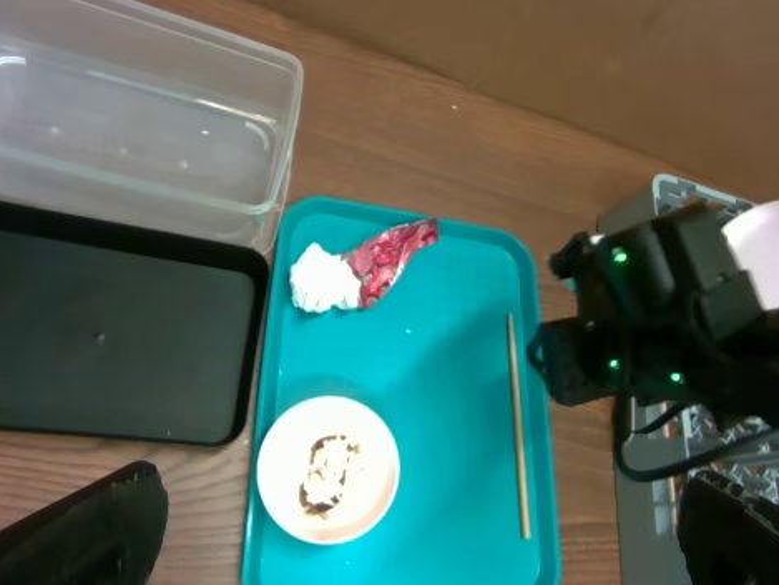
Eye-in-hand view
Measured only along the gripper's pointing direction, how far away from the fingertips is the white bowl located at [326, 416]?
0.317 meters

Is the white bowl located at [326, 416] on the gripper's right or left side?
left

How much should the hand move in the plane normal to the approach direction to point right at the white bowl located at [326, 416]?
left 0.088 meters; down 0.232 meters

